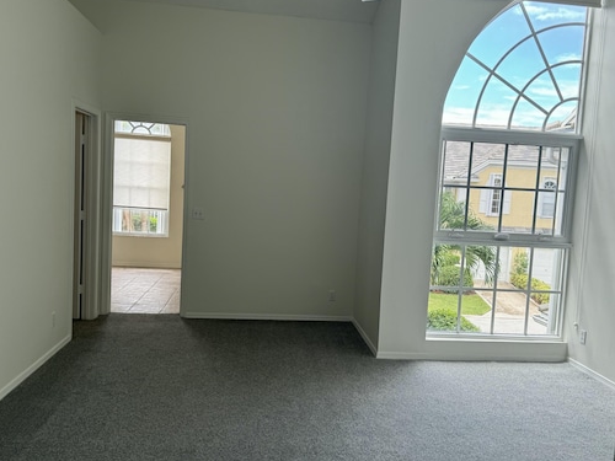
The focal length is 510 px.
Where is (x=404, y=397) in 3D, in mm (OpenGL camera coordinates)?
(696, -1205, -3621)

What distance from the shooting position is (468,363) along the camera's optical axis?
4445mm

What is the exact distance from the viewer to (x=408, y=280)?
4431 mm

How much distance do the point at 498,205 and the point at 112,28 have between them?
4213mm

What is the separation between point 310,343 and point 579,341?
2432mm

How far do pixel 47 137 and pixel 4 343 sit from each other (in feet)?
5.17

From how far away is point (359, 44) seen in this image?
5523mm

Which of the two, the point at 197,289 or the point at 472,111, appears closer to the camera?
the point at 472,111

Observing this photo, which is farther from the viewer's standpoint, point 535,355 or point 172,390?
point 535,355

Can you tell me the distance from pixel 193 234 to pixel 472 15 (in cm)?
345

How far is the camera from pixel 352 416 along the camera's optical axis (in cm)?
329

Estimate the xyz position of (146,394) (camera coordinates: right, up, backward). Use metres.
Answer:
(-1.10, -1.13, -3.53)

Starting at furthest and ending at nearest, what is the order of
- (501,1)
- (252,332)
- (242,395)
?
1. (252,332)
2. (501,1)
3. (242,395)

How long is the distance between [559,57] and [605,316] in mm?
2295

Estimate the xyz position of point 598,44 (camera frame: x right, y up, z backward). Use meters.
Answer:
(2.53, 1.61, -4.35)

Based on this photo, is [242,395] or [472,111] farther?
[472,111]

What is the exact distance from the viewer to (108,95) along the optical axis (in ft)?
17.6

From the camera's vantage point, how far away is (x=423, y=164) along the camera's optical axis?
4345mm

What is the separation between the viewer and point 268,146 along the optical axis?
18.2 ft

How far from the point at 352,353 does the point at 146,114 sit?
10.5ft

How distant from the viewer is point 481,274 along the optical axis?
461 cm

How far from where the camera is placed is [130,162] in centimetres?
886

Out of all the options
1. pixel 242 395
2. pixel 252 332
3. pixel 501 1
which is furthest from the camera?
pixel 252 332
